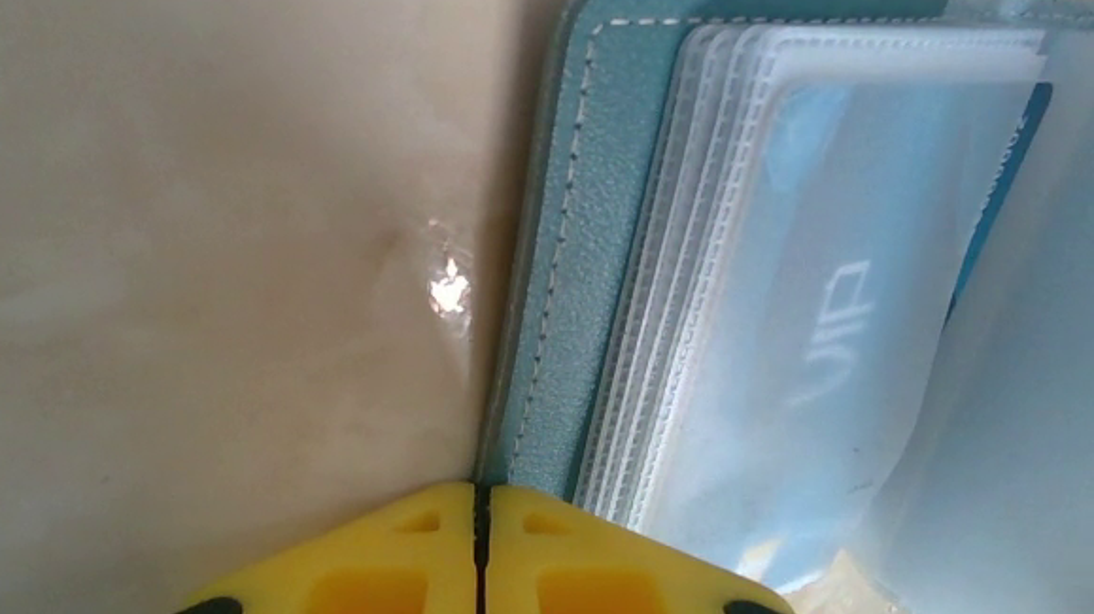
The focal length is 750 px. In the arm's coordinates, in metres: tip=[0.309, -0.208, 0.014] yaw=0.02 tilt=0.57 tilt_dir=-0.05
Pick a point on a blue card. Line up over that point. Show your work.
Blue card: at (998, 197)
Where the gripper would land: (478, 514)
Offset right in the picture ≈ 0.072 m
Offset up in the picture ≈ 0.034 m
Picture right, in the arm's axes = (cos(yaw), sin(yaw)) = (cos(0.02), sin(0.02)) = (1.000, 0.020)
Picture up, in the arm's axes = (-sin(yaw), cos(yaw)) = (-0.020, 1.000)
Move = offset right * picture right + offset up * picture up = 0.072 * (1.000, 0.020) + 0.034 * (-0.020, 1.000) = (0.071, 0.035) m
Goal = tip + move = (0.309, -0.208) + (0.071, 0.035) = (0.380, -0.173) m
Distance to move = sqrt(0.071^2 + 0.035^2) = 0.079 m
Already lined up (within 0.02 m)? 0.079 >= 0.02, so no
